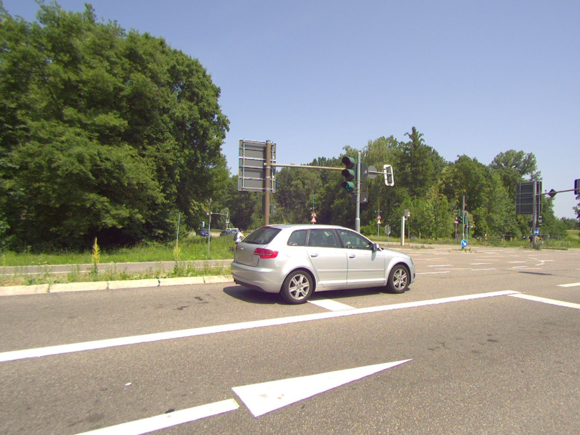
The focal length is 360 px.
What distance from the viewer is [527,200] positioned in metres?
36.4

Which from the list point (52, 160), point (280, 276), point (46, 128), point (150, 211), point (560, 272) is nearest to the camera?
point (280, 276)

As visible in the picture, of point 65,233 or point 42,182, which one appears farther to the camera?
point 65,233

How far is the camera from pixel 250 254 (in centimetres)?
615

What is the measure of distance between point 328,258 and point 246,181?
1516 cm

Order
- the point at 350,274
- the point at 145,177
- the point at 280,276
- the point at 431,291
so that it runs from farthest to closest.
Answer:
the point at 145,177 > the point at 431,291 > the point at 350,274 > the point at 280,276

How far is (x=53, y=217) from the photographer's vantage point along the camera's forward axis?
22.9 metres

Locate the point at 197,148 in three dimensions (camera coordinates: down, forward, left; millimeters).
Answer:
(-5452, 29651, 7589)

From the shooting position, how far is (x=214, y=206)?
114 feet

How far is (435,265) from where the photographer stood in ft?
45.2

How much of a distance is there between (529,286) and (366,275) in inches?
177

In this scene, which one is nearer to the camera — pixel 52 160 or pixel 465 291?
pixel 465 291

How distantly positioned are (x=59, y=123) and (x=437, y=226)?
5183cm

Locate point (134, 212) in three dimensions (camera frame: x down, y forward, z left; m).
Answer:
(-0.27, 21.51, 9.32)

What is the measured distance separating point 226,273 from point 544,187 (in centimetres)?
3840

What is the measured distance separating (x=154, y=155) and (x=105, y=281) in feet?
69.5

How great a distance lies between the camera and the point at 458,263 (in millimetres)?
14549

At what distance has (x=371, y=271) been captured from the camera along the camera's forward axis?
7378 mm

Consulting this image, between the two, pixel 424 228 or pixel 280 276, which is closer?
pixel 280 276

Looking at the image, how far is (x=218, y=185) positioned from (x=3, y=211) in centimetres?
1738

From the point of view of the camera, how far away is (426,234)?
189ft

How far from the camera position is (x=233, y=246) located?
645 centimetres

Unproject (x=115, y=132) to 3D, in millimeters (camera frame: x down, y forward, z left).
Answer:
(-5488, 24087, 11723)
